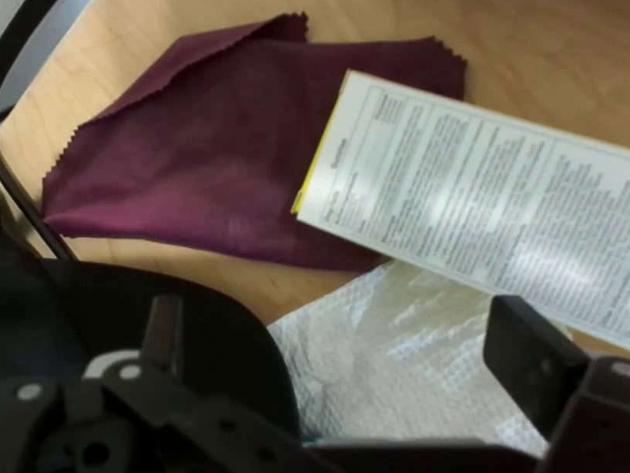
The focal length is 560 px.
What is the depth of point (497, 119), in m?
0.164
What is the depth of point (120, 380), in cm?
11.3
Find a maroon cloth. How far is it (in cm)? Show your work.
Position in the image: (179, 172)
Endpoints: (238, 255), (268, 22)
Size in the image = √((268 − 238)² + (255 − 22)²) = 235 px
Actual size ≈ 9.4 cm
Depth = focal length × actual size ÷ size in the image = 560 × 9.4 ÷ 235 = 22.4 cm
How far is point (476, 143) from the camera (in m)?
0.167
